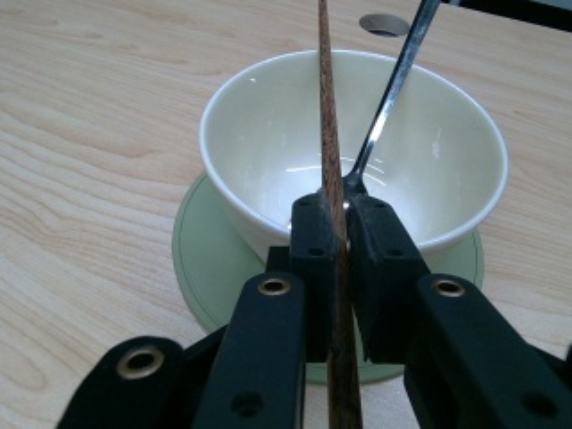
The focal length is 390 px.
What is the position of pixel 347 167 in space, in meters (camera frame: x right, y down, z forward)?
(0.034, -0.026, 0.213)

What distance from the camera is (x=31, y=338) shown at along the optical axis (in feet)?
0.557

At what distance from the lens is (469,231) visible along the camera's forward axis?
0.397 ft

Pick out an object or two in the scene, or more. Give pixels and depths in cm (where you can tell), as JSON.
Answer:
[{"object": "metal fork", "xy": [394, 81], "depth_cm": 18.3}, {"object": "cream bowl", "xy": [438, 152], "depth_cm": 18.6}, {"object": "thin brown wooden chopstick", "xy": [328, 108]}, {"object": "pale green saucer", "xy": [197, 260], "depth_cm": 19.2}]

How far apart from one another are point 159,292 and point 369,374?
10.1 cm

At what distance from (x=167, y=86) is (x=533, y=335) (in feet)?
0.916

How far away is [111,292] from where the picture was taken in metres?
0.184

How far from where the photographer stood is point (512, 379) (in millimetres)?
49

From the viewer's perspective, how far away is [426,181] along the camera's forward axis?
19.5 cm

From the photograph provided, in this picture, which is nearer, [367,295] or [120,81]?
[367,295]

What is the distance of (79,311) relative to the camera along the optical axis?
17.8cm

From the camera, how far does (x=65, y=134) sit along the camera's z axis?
255mm

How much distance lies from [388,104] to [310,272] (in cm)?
13.5

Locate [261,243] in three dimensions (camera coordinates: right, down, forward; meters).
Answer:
(-0.008, 0.011, 0.140)

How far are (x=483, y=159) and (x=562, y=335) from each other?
0.092m

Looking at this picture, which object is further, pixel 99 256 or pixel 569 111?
pixel 569 111

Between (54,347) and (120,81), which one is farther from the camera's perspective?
(120,81)

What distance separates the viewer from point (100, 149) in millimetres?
247
